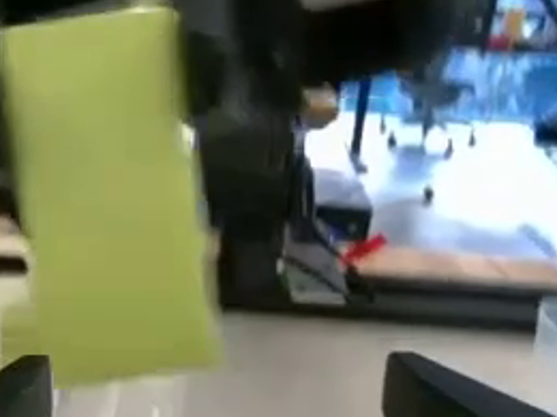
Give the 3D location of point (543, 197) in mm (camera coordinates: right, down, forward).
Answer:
(1271, -40, 3661)

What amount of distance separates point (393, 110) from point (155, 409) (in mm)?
4199

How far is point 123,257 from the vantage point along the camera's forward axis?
11.3 centimetres

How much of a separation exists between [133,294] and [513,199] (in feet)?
12.00

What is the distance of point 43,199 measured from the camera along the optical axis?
11.0cm

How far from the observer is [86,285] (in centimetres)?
11.2

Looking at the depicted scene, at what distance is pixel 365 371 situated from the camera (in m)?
0.52

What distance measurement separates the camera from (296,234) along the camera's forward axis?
630 millimetres

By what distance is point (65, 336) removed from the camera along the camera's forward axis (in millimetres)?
112

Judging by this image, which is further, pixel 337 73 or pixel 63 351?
pixel 337 73

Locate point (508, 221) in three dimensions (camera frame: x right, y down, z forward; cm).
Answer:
(101.3, 6.8, 332.6)

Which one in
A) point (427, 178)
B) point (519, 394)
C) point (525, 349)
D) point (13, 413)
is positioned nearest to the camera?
point (13, 413)

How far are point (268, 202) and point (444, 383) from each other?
47.8 centimetres

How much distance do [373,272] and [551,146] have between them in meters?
4.19

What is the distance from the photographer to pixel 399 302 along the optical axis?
0.60 metres

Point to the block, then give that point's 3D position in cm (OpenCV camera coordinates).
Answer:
(106, 189), at (-2.8, -0.3, 11.2)

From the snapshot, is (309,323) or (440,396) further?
(309,323)

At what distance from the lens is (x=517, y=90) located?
439.8 cm
